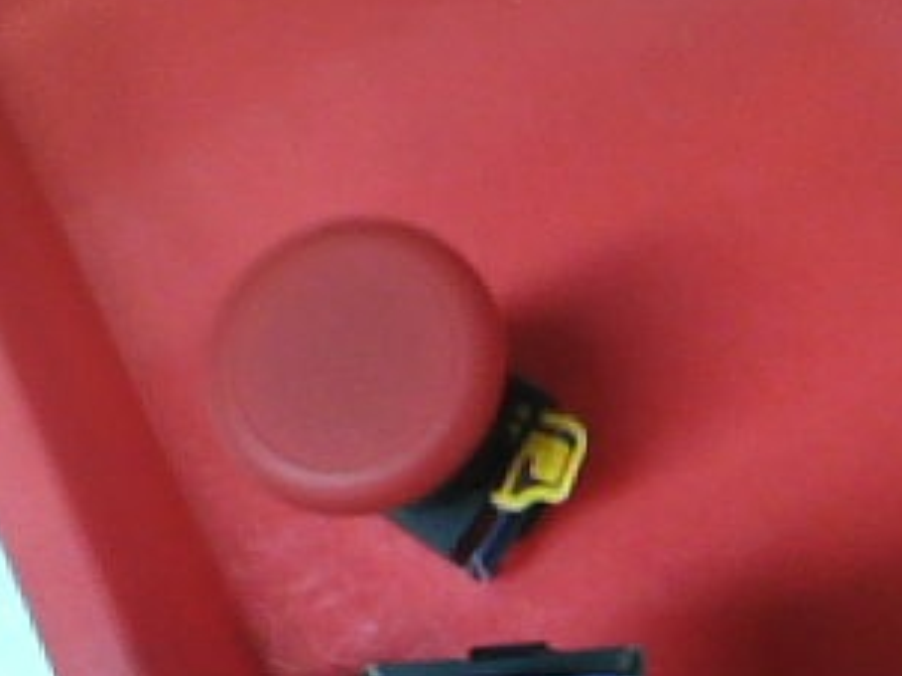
Question: Test: the red button at (361, 335) width greater than 90 millimetres? Answer in JSON.
Answer: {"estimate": false}

Question: In this picture, how far from the camera is the red button at (361, 335)? Measure in millimeters. Roughly is fine. Answer in JSON.
Answer: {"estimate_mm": 185}

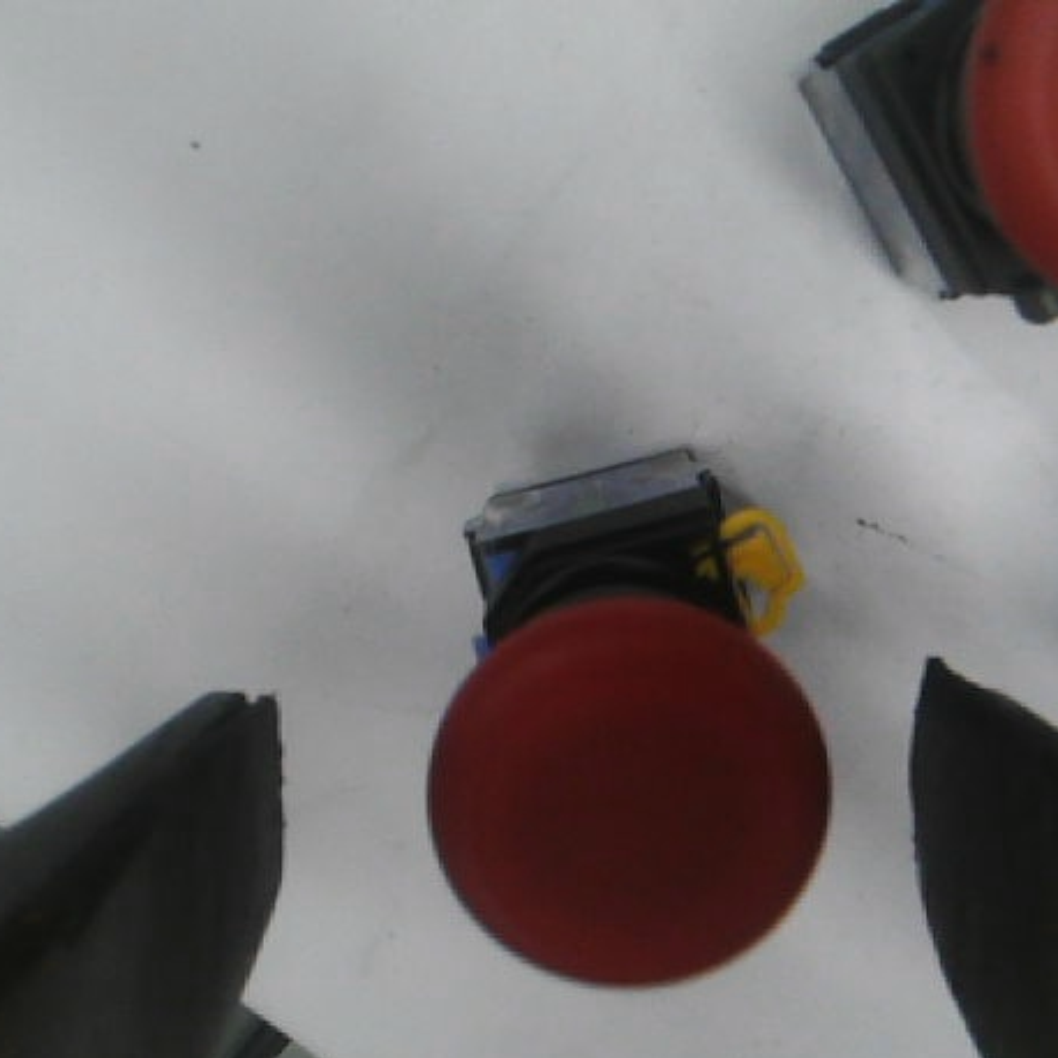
Question: In this picture, how far from the camera is the red button at (629, 791)? Measure in millimeters. Roughly is fine. Answer in JSON.
Answer: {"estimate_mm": 106}

